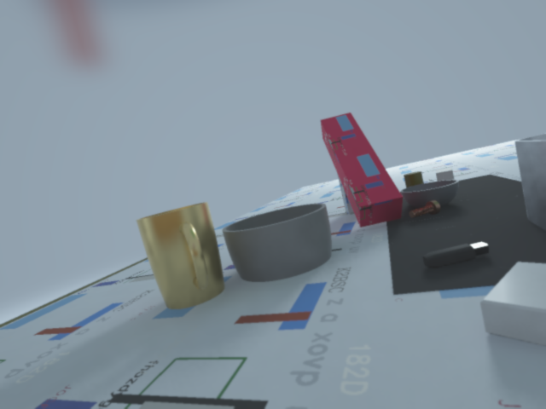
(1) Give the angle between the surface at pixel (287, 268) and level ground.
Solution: 77°
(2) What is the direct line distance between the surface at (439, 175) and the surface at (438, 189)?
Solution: 0.251 m
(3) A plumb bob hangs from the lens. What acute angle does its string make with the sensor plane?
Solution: 5°
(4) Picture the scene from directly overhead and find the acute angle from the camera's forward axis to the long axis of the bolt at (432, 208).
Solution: 73°
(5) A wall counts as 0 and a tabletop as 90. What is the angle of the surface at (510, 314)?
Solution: 0°
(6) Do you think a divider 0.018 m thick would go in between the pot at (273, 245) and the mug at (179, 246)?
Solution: no
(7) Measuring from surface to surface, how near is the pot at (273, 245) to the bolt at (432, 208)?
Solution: 0.124 m
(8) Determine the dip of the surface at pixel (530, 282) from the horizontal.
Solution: 0°
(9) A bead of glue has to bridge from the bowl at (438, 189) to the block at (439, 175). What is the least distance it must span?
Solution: 0.174 m
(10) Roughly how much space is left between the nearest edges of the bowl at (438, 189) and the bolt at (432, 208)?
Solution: 0.012 m
